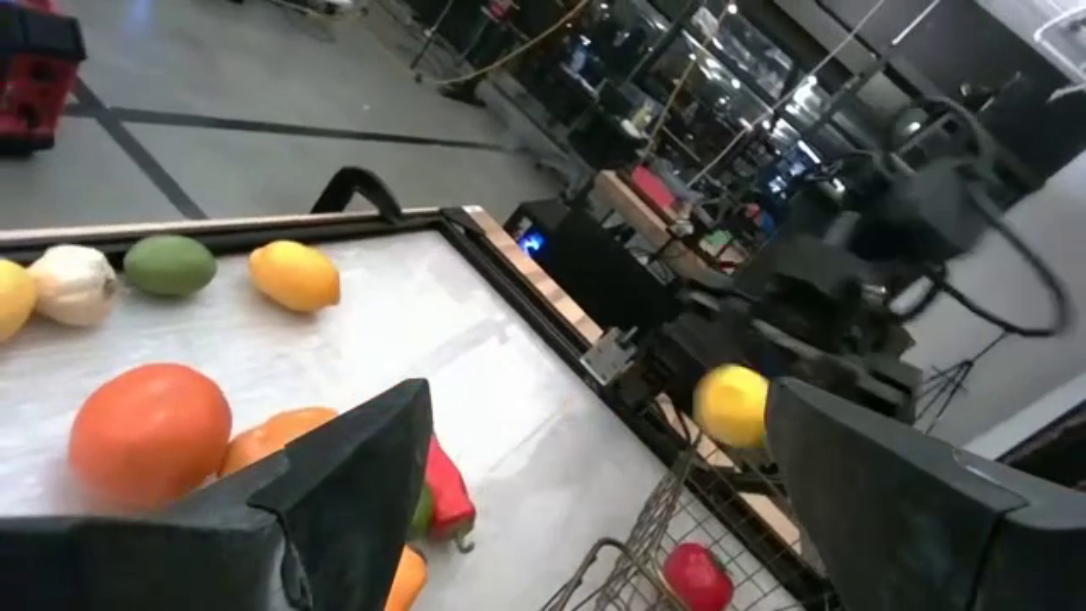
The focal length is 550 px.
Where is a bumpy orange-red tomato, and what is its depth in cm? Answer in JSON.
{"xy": [148, 440], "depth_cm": 26.8}
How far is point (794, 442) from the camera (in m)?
0.096
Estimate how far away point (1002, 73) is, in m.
3.343
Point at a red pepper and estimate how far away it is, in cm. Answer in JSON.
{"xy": [453, 510], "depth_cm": 40.6}
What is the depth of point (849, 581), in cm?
8.2
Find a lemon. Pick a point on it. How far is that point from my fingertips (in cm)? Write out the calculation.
Where the fingertips would meet: at (599, 408), depth ≈ 11.0 cm
Lemon: at (292, 270), depth ≈ 46.3 cm
Forward = object depth - fingertip depth = 46.3 - 11.0 = 35.3 cm
Right of the fingertips ≈ -22.6 cm
Down from the fingertips ≈ -5.4 cm
Straight-line distance = √(forward² + right² + down²) = √(35.3² + (-22.6)² + (-5.4)²) = 42.3 cm
